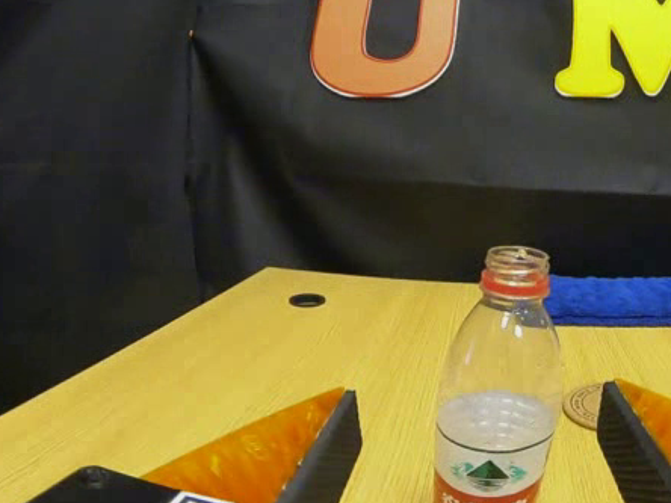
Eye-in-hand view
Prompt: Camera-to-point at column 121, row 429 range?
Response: around 14.2 inches

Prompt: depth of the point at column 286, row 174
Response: around 32.6 inches

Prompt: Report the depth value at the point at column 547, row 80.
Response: around 24.8 inches

